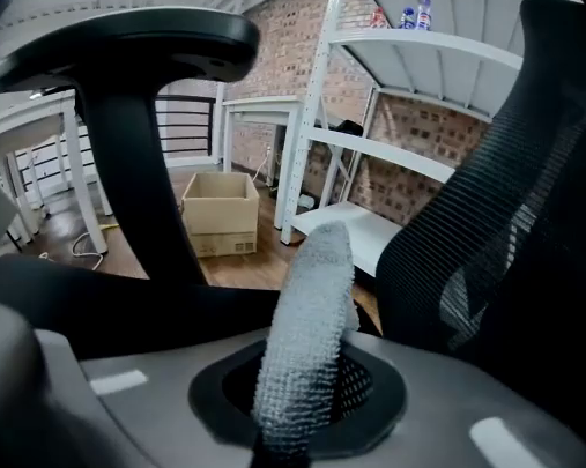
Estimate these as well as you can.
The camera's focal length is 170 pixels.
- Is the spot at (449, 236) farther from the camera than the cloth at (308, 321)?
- yes
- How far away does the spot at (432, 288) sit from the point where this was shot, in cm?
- approximately 10.1 cm
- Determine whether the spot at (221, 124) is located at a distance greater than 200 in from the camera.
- no
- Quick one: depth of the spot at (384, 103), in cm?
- approximately 90.6 cm
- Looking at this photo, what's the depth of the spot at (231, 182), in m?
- approximately 1.051 m
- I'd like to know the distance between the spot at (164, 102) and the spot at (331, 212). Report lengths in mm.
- approximately 2640 mm
